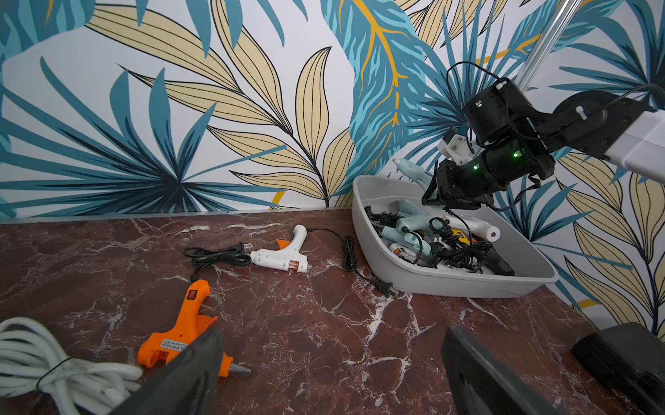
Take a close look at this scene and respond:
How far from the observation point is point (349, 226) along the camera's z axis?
23.59 inches

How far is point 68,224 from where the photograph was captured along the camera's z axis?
38.6cm

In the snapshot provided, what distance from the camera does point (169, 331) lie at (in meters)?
0.286

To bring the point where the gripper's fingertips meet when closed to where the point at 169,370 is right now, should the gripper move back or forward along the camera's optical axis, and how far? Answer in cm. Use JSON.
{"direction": "back", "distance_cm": 2.6}

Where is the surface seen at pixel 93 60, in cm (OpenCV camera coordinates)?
(-33.8, -19.3, 32.9)

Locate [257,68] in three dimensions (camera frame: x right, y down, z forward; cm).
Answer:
(-13.5, -23.3, 41.9)

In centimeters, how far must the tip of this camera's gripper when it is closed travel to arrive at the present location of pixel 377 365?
31.1

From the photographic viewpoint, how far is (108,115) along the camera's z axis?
0.367 m

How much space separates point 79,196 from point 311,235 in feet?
1.393

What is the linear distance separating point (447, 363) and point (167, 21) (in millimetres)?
490

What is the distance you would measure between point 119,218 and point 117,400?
0.315 m

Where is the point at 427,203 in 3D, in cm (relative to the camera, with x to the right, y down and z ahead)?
(19.4, -0.5, 47.5)

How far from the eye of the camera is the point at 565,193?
636 mm

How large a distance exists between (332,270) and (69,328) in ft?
1.214

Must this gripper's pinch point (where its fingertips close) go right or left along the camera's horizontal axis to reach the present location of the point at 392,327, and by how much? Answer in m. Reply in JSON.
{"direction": "right", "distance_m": 0.105}

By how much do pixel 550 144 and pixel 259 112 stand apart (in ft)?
1.513

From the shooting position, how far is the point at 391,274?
1.434 ft

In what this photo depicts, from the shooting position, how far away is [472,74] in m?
0.638

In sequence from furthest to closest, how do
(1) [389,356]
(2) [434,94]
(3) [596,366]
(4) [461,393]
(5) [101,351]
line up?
1. (2) [434,94]
2. (3) [596,366]
3. (1) [389,356]
4. (5) [101,351]
5. (4) [461,393]

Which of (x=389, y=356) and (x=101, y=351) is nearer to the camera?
(x=101, y=351)

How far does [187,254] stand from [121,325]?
0.377 ft

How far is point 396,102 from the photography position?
1.922 ft

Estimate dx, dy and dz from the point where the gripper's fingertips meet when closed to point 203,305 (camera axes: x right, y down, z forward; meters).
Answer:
(-0.191, 0.087, 0.248)

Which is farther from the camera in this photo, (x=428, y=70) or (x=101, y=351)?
(x=428, y=70)

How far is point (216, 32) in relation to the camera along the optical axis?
1.211 ft

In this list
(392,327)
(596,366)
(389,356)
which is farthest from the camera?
(596,366)

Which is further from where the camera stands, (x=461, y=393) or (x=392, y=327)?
(x=392, y=327)
